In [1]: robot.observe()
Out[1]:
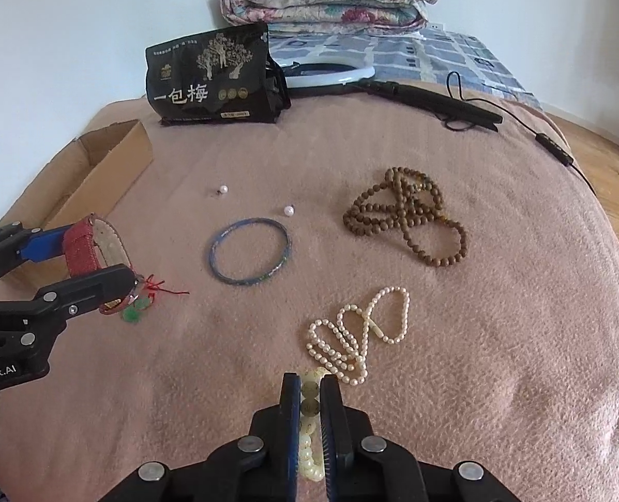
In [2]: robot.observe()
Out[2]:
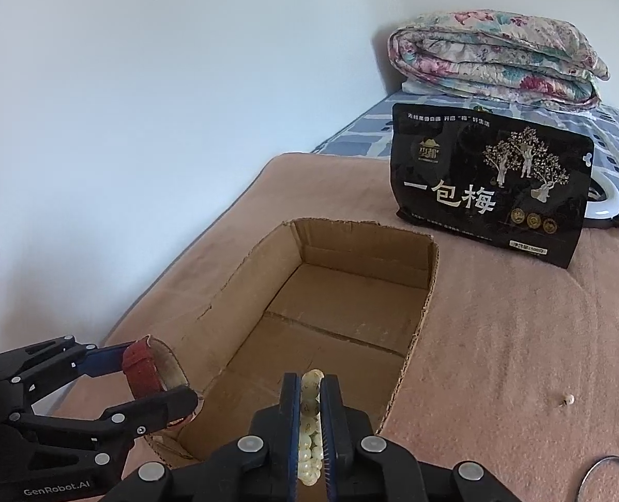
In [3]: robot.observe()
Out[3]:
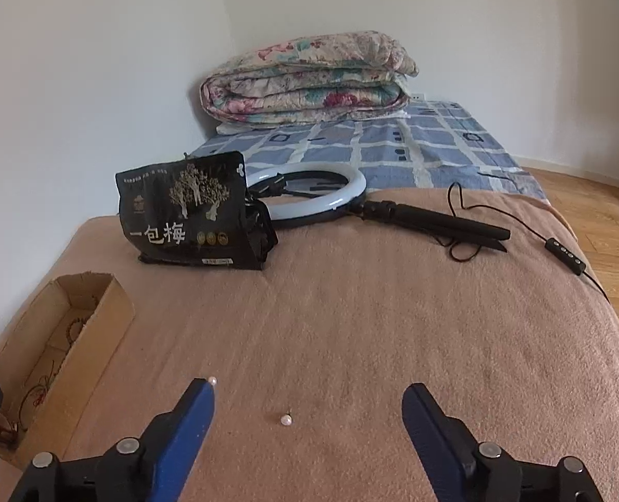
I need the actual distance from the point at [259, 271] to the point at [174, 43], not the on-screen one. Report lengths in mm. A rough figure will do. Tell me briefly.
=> Around 1030 mm, point to point.
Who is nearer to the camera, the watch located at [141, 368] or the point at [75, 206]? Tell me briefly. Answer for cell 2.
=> The watch located at [141, 368] is closer to the camera.
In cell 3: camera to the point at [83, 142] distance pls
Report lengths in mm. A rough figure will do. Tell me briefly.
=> It's roughly 617 mm from the lens.
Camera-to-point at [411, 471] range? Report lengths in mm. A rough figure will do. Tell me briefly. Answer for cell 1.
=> 56 mm or so.
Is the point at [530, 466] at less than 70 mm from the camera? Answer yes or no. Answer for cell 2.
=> no
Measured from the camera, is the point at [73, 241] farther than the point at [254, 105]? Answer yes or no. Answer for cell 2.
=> no
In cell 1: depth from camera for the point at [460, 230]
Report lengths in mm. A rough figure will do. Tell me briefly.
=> The depth is 250 mm.
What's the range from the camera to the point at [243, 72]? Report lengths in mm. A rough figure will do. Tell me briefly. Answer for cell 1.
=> Roughly 393 mm.
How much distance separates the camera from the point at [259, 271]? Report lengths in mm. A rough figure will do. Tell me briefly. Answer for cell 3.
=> About 403 mm.
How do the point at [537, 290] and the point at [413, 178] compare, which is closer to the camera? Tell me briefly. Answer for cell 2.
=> The point at [537, 290], it seems.
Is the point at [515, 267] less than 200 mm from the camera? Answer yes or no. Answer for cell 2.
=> no
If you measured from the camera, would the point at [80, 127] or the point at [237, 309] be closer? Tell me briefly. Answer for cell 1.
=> the point at [237, 309]
